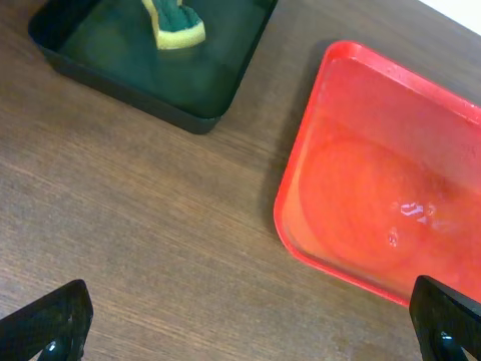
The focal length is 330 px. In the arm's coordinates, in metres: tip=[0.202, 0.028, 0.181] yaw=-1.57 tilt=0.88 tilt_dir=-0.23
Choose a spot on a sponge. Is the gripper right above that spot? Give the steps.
Sponge: pixel (177, 24)
Where the gripper would land: (186, 309)
Offset right in the image ≈ -0.037 m
Offset up in the image ≈ 0.276 m
Image right, in the arm's axes = (cos(yaw), sin(yaw)) = (cos(-1.57), sin(-1.57)) = (0.001, -1.000)
Image up, in the arm's axes = (-sin(yaw), cos(yaw)) = (1.000, 0.001)
Move = offset right · image right + offset up · image up = -0.037 · (0.001, -1.000) + 0.276 · (1.000, 0.001) = (0.276, 0.037) m
Goal = tip + move = (0.202, 0.028) + (0.276, 0.037) = (0.478, 0.065) m
Length of the move = √(0.276² + 0.037²) = 0.278 m
Lined up (within 0.02 m)? 0.278 ≥ 0.02, so no
